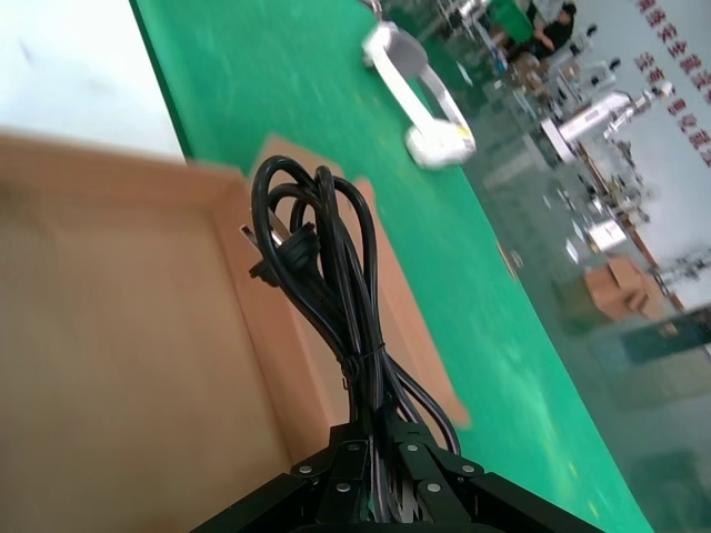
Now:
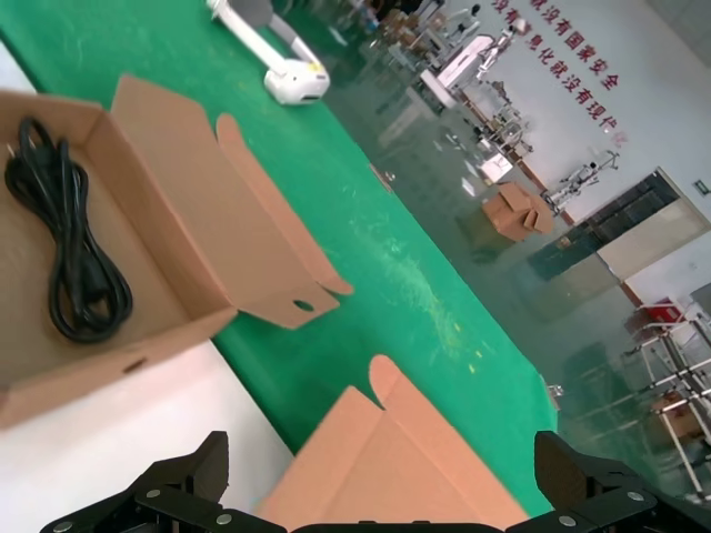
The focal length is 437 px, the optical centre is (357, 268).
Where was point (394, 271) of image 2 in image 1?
[512, 388]
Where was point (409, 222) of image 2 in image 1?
[532, 321]
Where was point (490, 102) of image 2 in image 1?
[611, 162]
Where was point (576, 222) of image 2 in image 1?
[685, 309]
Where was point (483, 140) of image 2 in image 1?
[596, 201]
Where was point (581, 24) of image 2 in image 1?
out of view
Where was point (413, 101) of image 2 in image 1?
[528, 149]
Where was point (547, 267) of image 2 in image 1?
[642, 350]
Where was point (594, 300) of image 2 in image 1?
[693, 402]
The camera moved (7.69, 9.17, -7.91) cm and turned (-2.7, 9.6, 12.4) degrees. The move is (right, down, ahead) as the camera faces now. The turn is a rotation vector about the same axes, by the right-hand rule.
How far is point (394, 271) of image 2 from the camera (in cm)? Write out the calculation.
Same point in image 1: (512, 388)
Lens distortion: small
Corrected for the turn = (512, 388) rotated by (2.7, -9.6, -12.4) degrees = (451, 335)
Parallax in y = 335 - 271 = 64 px
Pixels from centre = 335 - 268 = 67 px
Depth = (focal length * move down - pixels from centre * move ahead) / parallax = (437 * 9.17 - 67 * (-7.91)) / 64 = (4007.29 - (-529.97)) / 64 = 4537.26 / 64 = 70.9 cm
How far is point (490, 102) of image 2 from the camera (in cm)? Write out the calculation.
Same point in image 1: (611, 162)
Lens distortion: small
Corrected for the turn = (611, 162) rotated by (2.7, -9.6, -12.4) degrees = (496, 107)
Parallax in x = 496 - 490 = 6 px, too small to triangulate
Depth ≈ 594.3 cm
